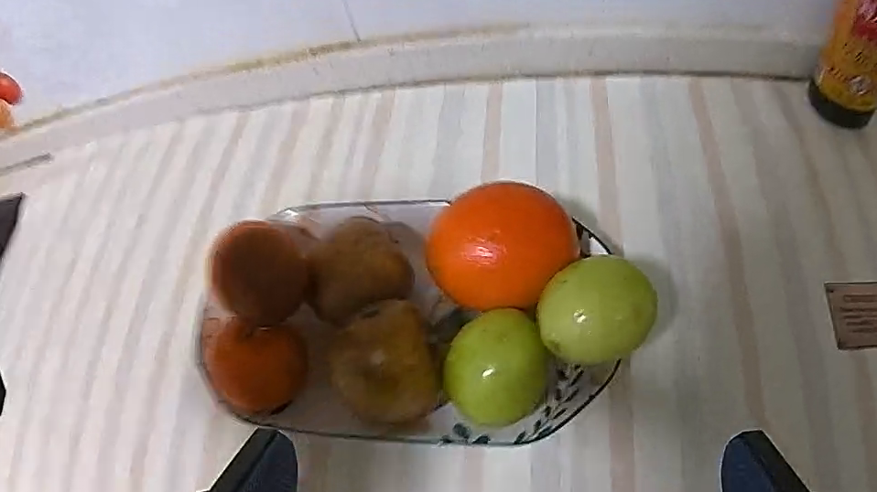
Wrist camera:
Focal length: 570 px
In a horizontally flipped copy of this image, which side of the green apple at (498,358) would the small card at (869,312) be on, left or right? Answer in JSON.
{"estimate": "left"}
From the camera's view, which side of the green apple should you push, right or left, to slide it away from the small card at (869,312)? Answer in JSON.
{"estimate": "right"}
